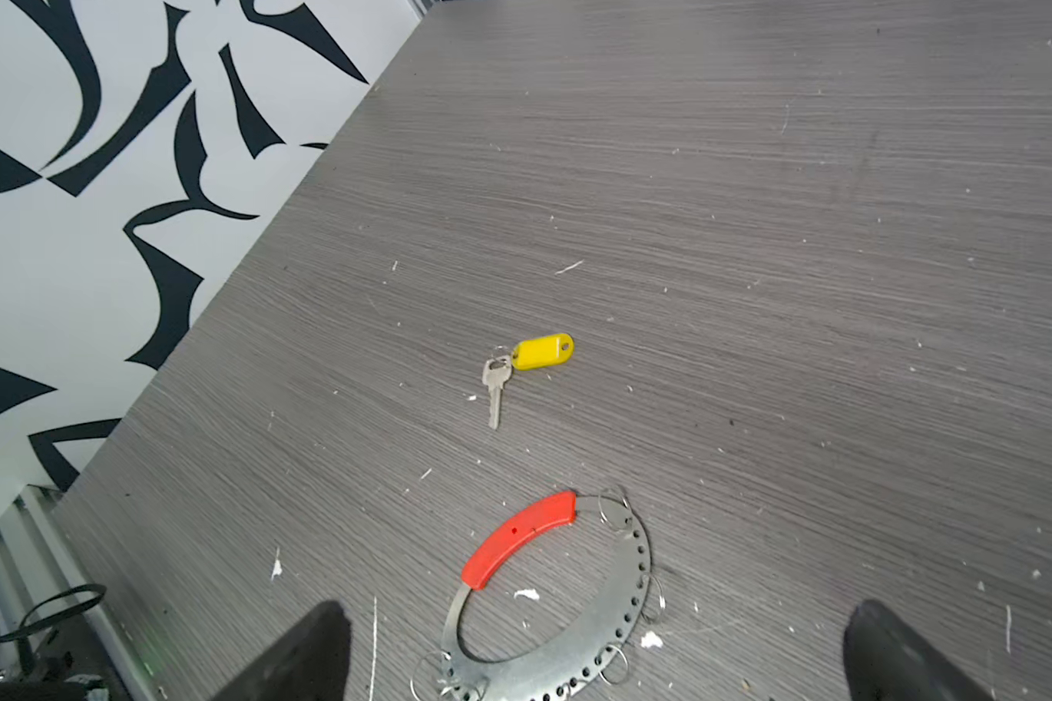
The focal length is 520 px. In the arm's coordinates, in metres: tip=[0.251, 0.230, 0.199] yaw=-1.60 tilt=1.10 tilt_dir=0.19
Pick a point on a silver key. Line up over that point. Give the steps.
Silver key: at (494, 385)
Spot straight below the gripper: (756, 669)
Error right in the picture ~ -0.156 m
Error up in the picture ~ 0.166 m
Picture right, in the arm's axes = (cos(yaw), sin(yaw)) = (cos(-1.60), sin(-1.60)) = (-0.029, -1.000)
Picture up, in the arm's axes = (-sin(yaw), cos(yaw)) = (1.000, -0.029)
Move = error right * picture right + error up * picture up = -0.156 * (-0.029, -1.000) + 0.166 * (1.000, -0.029) = (0.171, 0.151) m
Target = tip + move = (0.251, 0.230) + (0.171, 0.151) = (0.422, 0.381) m
Distance to move = sqrt(0.171**2 + 0.151**2) = 0.228 m
Lined up before the move (within 0.02 m)? 0.228 >= 0.02, so no
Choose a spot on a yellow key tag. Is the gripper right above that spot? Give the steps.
Yellow key tag: at (543, 352)
Spot straight below the gripper: (756, 669)
Error right in the picture ~ -0.117 m
Error up in the picture ~ 0.182 m
Picture right, in the arm's axes = (cos(yaw), sin(yaw)) = (cos(-1.60), sin(-1.60)) = (-0.029, -1.000)
Picture up, in the arm's axes = (-sin(yaw), cos(yaw)) = (1.000, -0.029)
Move = error right * picture right + error up * picture up = -0.117 * (-0.029, -1.000) + 0.182 * (1.000, -0.029) = (0.185, 0.112) m
Target = tip + move = (0.251, 0.230) + (0.185, 0.112) = (0.436, 0.342) m
Distance to move = sqrt(0.185**2 + 0.112**2) = 0.216 m
Lined up (within 0.02 m)? 0.216 >= 0.02, so no
